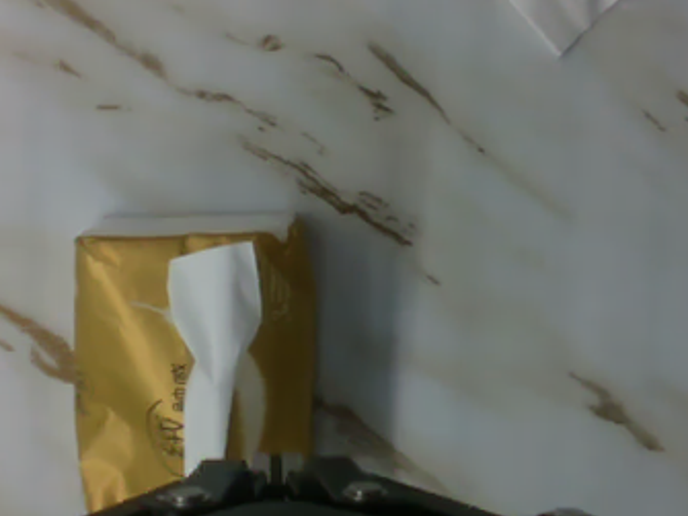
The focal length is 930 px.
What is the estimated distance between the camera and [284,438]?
0.370 meters

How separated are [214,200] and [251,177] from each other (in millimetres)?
19

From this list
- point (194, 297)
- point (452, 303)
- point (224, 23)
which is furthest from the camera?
point (452, 303)

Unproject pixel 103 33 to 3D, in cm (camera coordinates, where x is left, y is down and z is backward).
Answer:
(10.3, -9.6, -38.9)

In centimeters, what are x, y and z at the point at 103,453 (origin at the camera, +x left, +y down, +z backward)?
(9.7, 7.9, -37.5)

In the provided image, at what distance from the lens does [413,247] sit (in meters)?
0.411

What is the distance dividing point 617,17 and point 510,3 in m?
0.046

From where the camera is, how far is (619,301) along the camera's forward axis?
0.420 meters

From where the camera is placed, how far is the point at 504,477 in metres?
0.430

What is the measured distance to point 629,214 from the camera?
0.414 meters

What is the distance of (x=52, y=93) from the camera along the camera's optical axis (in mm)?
392

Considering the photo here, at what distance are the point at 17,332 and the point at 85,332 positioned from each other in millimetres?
61

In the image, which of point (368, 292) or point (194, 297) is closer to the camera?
point (194, 297)

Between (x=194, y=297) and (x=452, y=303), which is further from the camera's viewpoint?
(x=452, y=303)

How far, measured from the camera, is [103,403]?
1.211 feet

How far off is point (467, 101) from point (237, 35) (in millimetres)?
103

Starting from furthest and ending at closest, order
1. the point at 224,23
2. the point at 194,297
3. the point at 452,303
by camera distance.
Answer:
the point at 452,303
the point at 224,23
the point at 194,297

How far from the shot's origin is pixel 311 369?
381mm

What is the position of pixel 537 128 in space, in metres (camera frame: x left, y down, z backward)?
(-0.083, -0.056, -0.405)

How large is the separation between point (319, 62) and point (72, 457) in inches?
8.18

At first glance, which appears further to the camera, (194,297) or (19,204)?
(19,204)

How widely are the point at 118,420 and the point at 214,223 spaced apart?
88 mm

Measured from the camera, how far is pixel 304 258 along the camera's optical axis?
14.93 inches
